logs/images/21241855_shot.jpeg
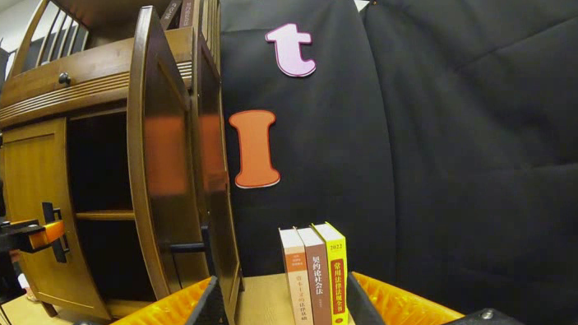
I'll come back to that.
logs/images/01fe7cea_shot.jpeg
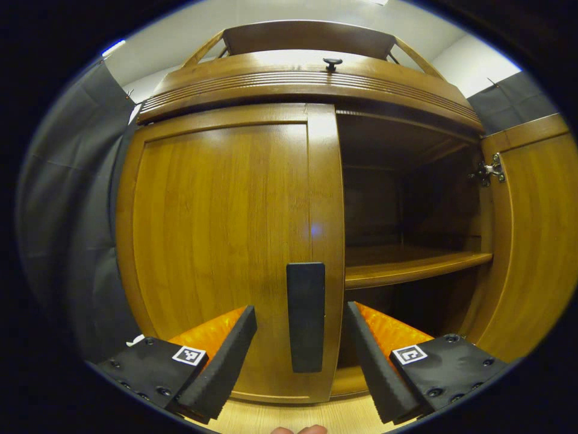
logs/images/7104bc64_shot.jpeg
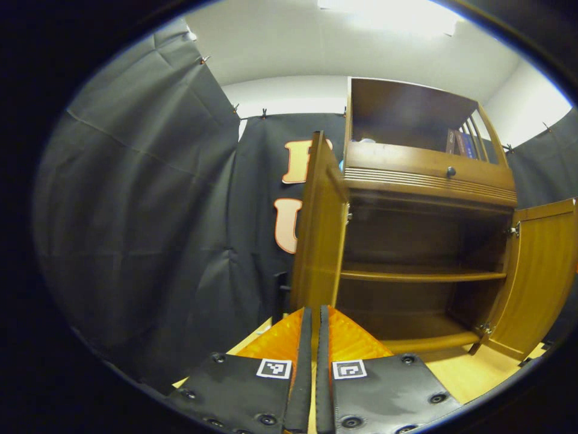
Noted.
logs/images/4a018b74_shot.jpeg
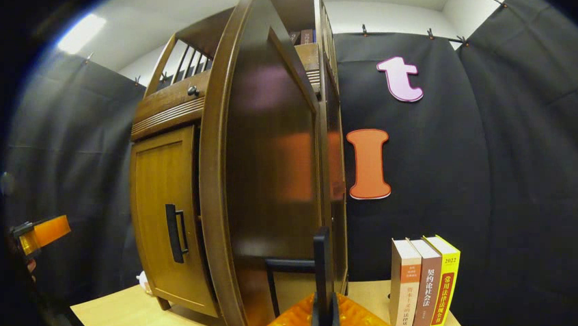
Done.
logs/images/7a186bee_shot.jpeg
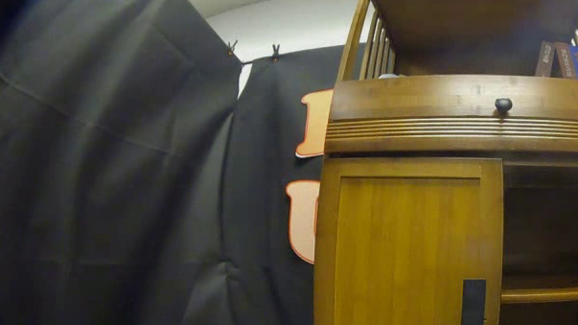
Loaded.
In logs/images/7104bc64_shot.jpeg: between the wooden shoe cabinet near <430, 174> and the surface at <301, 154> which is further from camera The surface at <301, 154>.
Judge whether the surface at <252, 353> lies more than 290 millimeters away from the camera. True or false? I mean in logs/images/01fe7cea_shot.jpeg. False.
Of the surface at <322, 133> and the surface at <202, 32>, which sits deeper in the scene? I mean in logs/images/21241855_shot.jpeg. The surface at <322, 133>.
